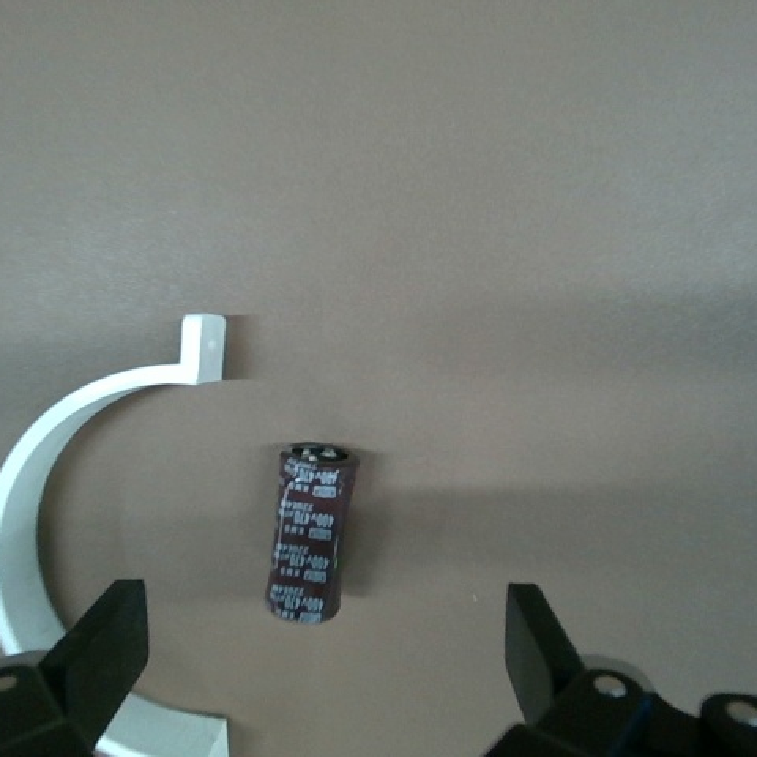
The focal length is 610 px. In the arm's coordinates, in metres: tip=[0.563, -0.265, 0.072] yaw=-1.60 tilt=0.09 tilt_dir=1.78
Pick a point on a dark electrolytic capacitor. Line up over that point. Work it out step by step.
Dark electrolytic capacitor: at (313, 532)
Going straight down, the gripper lands at: (356, 519)
Offset right in the image ≈ -0.013 m
Offset up in the image ≈ 0.004 m
Image right, in the arm's axes = (cos(yaw), sin(yaw)) = (cos(-1.60), sin(-1.60)) = (-0.029, -1.000)
Image up, in the arm's axes = (-sin(yaw), cos(yaw)) = (1.000, -0.029)
Move = offset right · image right + offset up · image up = -0.013 · (-0.029, -1.000) + 0.004 · (1.000, -0.029) = (0.004, 0.013) m
Target = tip + move = (0.563, -0.265) + (0.004, 0.013) = (0.567, -0.252) m
Length of the move = √(0.004² + 0.013²) = 0.014 m
Lined up before moving (within 0.02 m)? 0.014 < 0.02, so yes
